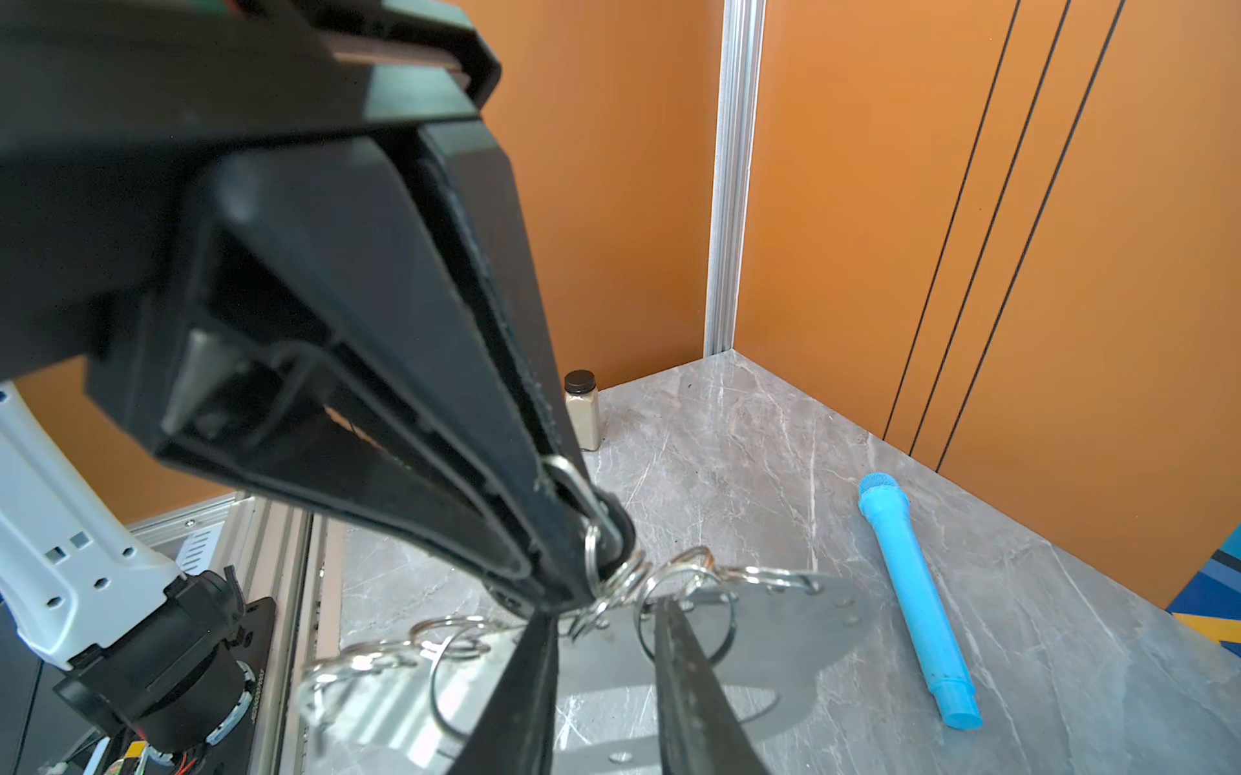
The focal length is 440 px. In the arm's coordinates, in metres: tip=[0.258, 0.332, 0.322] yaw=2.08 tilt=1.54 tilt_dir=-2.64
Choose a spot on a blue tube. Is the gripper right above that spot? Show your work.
Blue tube: at (919, 605)
Going straight down, the gripper lands at: (600, 622)
Error right in the picture ≈ 0.274 m
Error up in the picture ≈ 0.188 m
Picture right, in the arm's axes = (cos(yaw), sin(yaw)) = (cos(2.08), sin(2.08)) = (-0.487, 0.873)
Picture up, in the arm's axes = (-sin(yaw), cos(yaw)) = (-0.873, -0.487)
Move = error right × picture right + error up × picture up = 0.274 × (-0.487, 0.873) + 0.188 × (-0.873, -0.487) = (-0.298, 0.148) m
Target = tip + move = (0.258, 0.332) + (-0.298, 0.148) = (-0.040, 0.480) m
Length of the move = √((-0.298)² + 0.148²) = 0.333 m
Lined up (within 0.02 m)? 0.333 ≥ 0.02, so no
